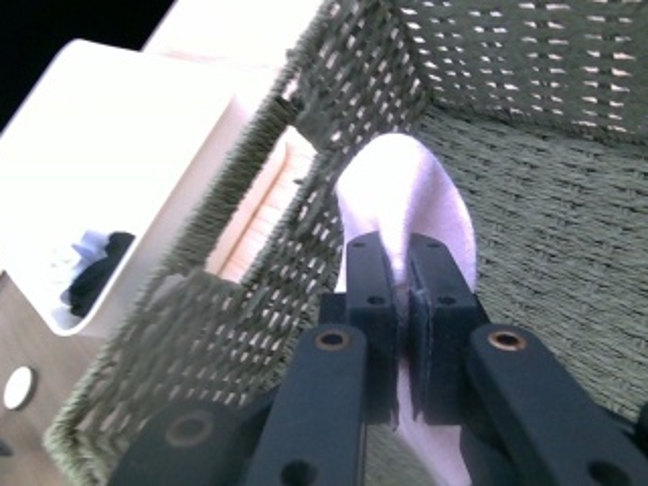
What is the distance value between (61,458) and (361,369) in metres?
0.16

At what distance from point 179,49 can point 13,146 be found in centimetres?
19.6

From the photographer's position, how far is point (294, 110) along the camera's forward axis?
0.21 metres

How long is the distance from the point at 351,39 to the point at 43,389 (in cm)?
38.1

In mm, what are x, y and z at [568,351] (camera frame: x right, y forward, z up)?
(113, 196, -50)

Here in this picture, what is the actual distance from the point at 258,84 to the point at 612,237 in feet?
1.04

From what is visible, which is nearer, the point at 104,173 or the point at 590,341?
the point at 590,341

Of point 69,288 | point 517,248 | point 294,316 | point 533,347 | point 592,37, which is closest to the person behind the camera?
point 533,347

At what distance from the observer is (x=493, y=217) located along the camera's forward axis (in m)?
0.24

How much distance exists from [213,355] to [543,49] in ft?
0.72

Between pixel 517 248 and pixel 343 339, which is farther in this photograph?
pixel 517 248

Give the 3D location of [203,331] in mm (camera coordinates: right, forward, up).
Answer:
(-58, 216, -42)

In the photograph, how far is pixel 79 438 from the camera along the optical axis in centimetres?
18.0

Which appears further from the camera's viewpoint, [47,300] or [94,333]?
[47,300]

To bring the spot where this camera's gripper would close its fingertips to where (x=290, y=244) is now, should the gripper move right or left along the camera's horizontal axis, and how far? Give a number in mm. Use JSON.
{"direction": "left", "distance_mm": 34}

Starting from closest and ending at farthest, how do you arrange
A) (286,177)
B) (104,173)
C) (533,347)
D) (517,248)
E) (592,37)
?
(533,347), (592,37), (517,248), (286,177), (104,173)

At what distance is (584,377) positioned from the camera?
0.620 feet

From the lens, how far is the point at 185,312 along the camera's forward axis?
0.20 meters

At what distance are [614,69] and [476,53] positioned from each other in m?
0.07

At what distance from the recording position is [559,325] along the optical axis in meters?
0.20

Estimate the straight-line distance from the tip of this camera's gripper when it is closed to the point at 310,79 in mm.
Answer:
129

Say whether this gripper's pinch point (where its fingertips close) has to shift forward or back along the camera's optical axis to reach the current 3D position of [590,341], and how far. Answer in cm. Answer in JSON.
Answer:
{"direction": "forward", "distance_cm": 8.1}

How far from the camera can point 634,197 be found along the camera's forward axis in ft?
0.67

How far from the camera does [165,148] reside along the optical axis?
409mm

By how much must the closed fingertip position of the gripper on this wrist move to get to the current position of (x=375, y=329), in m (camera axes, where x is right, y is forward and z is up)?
(-0.007, -0.033, -0.009)

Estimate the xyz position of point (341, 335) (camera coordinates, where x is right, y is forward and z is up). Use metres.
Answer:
(0.003, 0.072, -0.015)

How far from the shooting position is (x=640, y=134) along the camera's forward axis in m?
0.21
